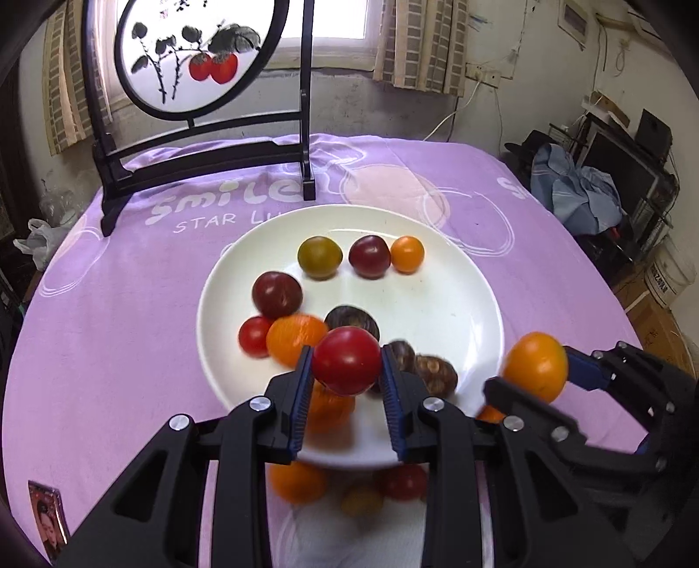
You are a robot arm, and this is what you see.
distance the spot at (132,257) to the red tomato @ (346,361) ... 0.318 metres.
closest to lens, the white plate @ (455,306) or the red tomato @ (346,361) ... The red tomato.
the spot at (130,167)/the spot at (270,130) farther from lens ... The spot at (270,130).
the spot at (517,164) minus the spot at (396,233) depth ... 0.673 metres.
measured distance the white plate @ (455,306) to the spot at (517,164) ... 1.157 metres.
